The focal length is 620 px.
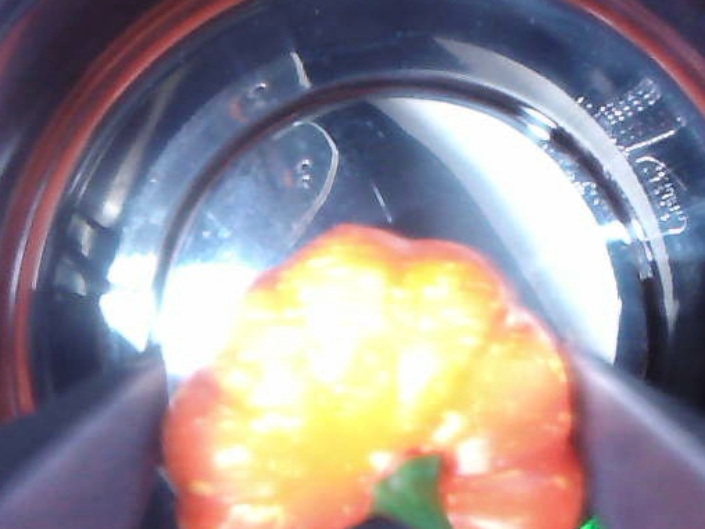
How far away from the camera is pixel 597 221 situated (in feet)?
0.558

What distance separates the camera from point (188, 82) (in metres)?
0.151

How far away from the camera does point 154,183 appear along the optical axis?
16.0 cm

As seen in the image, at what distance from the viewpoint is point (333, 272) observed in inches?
4.12

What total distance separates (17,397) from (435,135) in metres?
0.118

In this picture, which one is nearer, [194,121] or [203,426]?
[203,426]

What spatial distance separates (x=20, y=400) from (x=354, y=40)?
11.2 cm

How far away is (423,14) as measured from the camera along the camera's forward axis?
0.149m

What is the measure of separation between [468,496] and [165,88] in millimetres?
117

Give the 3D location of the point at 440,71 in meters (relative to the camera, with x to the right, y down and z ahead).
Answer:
(0.023, -0.052, 0.164)

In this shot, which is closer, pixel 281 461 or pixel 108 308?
pixel 281 461

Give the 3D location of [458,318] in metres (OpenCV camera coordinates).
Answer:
(0.017, 0.009, 0.101)

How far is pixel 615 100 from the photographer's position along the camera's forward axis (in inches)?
5.97

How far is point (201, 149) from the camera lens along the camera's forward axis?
163mm

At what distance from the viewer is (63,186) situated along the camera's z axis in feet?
0.459

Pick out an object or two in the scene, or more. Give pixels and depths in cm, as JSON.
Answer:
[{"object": "pumpkin", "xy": [372, 420], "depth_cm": 9.5}]

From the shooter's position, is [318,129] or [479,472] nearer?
[479,472]

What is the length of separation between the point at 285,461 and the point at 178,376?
0.034 meters
